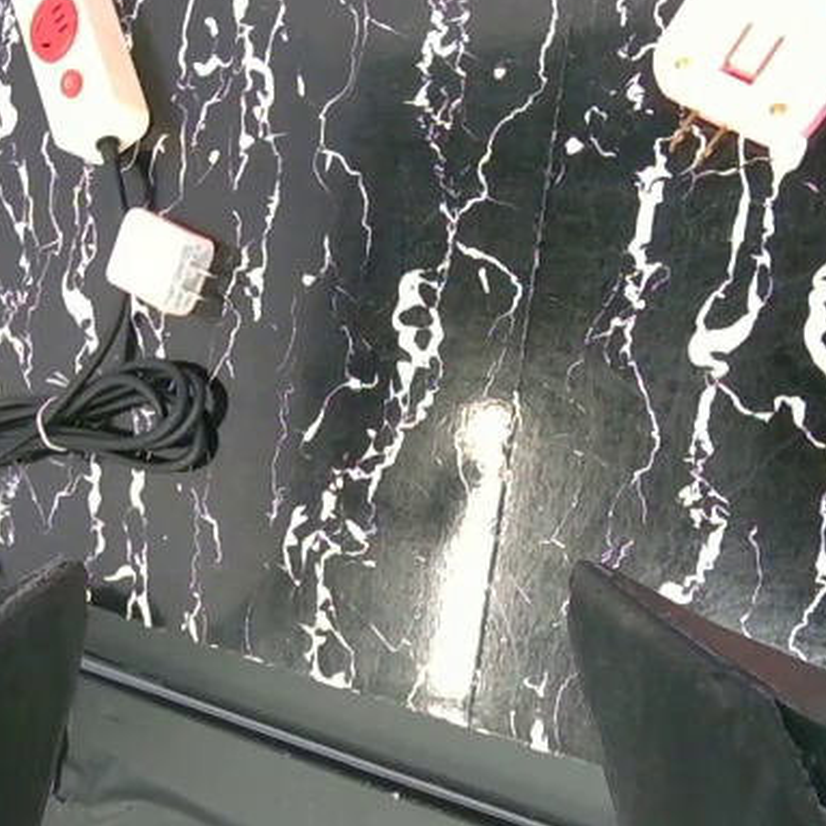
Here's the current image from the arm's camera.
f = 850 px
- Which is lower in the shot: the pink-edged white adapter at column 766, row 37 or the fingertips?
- The fingertips are lower in the shot.
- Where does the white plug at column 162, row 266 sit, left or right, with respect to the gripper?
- Should be left.
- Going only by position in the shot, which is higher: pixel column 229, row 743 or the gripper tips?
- The gripper tips are higher in the shot.
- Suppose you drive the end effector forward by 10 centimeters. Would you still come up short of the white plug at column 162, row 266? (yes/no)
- Yes
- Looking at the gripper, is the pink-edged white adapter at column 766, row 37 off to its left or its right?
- Right, no doubt.
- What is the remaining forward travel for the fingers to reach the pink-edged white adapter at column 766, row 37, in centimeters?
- Roughly 23.0 centimeters ahead of the tips.
